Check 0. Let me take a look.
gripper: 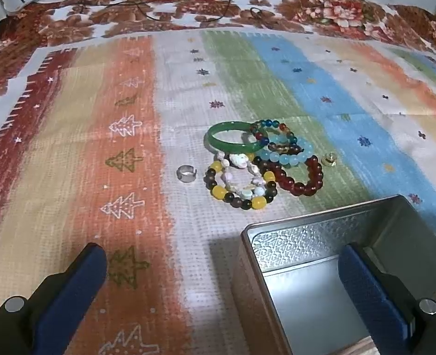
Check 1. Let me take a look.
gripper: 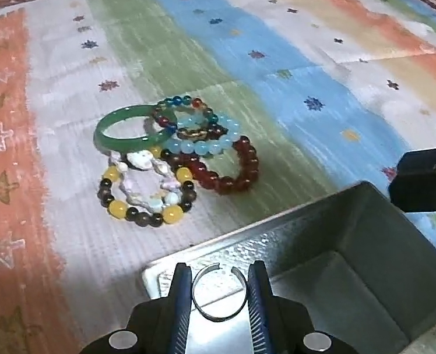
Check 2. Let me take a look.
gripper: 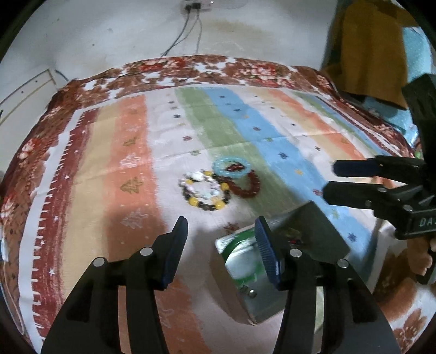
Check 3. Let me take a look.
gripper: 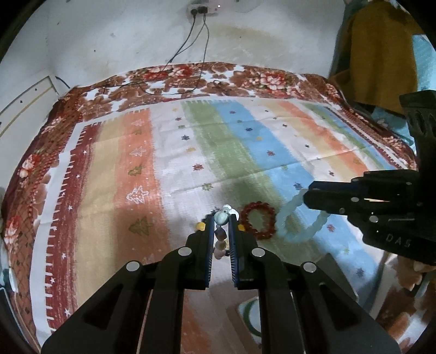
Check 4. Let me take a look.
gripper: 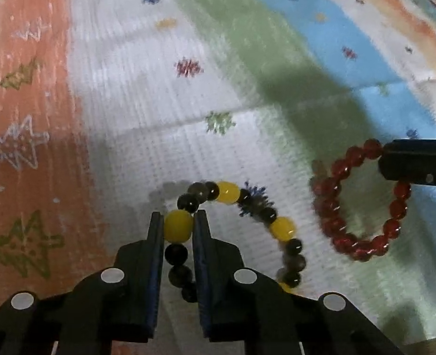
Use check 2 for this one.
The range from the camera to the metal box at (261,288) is 17.2cm.
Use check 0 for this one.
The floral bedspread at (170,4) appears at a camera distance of 80.7cm.
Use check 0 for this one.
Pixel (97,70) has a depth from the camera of 48.3cm.
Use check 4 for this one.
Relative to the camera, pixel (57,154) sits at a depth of 15.6cm.
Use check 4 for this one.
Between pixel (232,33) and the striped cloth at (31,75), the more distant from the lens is pixel (232,33).
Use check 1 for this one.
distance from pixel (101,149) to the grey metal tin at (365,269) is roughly 23.2cm
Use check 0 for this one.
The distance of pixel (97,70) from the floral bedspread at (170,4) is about 49.5cm.
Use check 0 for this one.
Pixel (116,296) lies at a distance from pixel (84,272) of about 12.2cm.
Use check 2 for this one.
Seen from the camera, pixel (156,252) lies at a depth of 7.7cm.
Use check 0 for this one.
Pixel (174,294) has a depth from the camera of 19.9cm.
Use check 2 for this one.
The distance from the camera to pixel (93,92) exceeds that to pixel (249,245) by 32.5cm.
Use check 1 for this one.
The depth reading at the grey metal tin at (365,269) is 21.2cm.
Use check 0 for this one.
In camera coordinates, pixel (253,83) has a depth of 47.0cm.
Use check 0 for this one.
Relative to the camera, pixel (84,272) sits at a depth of 8.8cm.
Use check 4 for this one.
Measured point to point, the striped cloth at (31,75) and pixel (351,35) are 34.6cm apart.
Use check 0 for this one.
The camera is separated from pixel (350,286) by 9.5cm.
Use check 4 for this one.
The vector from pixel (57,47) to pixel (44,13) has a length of 6.8cm.
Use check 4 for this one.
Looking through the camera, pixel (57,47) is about 19.6cm away.
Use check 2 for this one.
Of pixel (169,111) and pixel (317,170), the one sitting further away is pixel (169,111).
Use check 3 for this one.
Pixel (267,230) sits 26.4cm from the camera.
